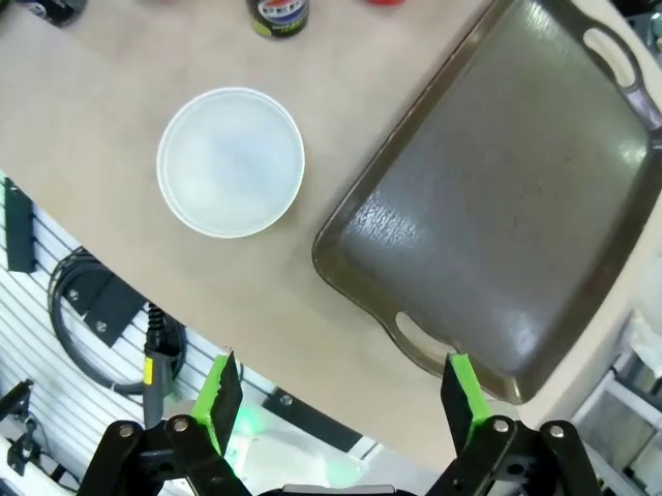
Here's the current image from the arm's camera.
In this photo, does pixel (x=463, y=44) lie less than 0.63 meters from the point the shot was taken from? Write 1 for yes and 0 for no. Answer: 1
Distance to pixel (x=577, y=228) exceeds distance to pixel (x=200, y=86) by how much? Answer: Close to 0.046 meters.
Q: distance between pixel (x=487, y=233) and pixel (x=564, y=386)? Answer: They're about 0.229 meters apart.
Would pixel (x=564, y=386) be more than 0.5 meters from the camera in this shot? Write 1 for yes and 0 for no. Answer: 0
